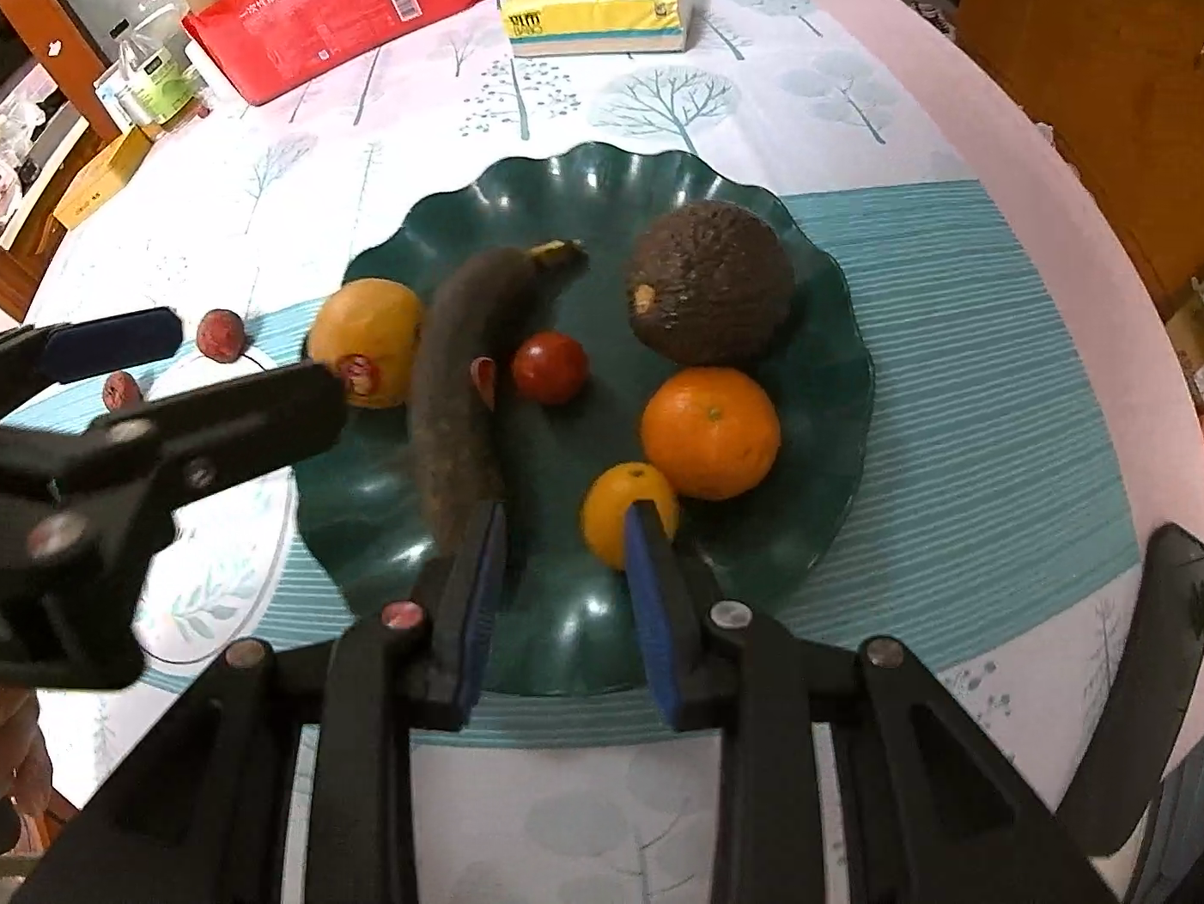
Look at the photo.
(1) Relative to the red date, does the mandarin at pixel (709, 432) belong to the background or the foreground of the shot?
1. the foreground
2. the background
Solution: 1
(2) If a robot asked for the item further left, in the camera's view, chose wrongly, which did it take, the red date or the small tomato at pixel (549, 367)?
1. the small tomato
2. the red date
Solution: 1
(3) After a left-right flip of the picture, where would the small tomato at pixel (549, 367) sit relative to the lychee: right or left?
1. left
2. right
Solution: 1
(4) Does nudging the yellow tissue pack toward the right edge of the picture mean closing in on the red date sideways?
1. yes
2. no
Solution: 2
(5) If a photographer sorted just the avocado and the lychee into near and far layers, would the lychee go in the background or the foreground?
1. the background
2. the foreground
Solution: 1
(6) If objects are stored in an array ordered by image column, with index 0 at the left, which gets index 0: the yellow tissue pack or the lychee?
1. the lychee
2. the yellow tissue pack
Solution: 1
